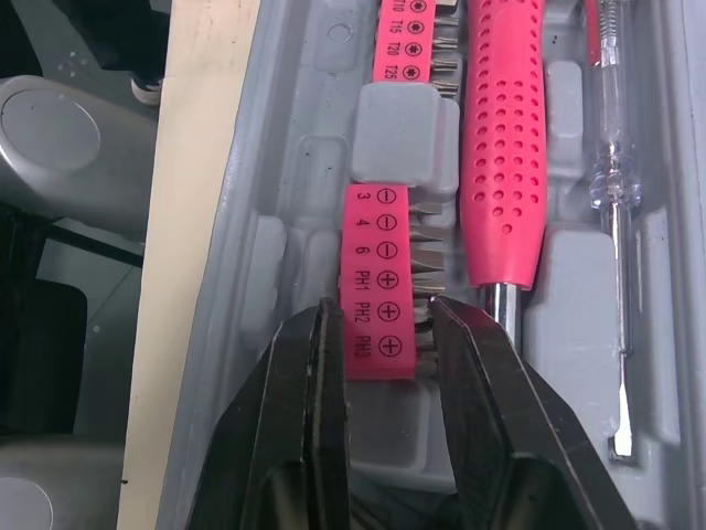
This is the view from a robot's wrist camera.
Prompt: which of the spot at <424, 20> and the spot at <34, 107> does the camera see from farther away
Response: spot at <34, 107>

Prompt: What distance separates the spot at <34, 107> from the pink-handled driver at pixel <504, 133>, in centimetres? A rough figure will do.
Response: 29

Prompt: Next, the distance between the spot at <424, 20> and the spot at <511, 377>. Answer in centimetres. A rough figure will do.
Response: 10

Prompt: how far the spot at <328, 168> from the spot at <287, 122>
Answer in centimetres. A rough figure will do.
Response: 2

Prompt: How much distance separates the camera from the spot at <287, 122>, in centimetres? A rough figure will do.
Response: 13

Prompt: I'd like to know how much farther the spot at <257, 346> is than the spot at <511, 377> from where the camera is. Answer in centimetres. A rough figure will do.
Response: 4

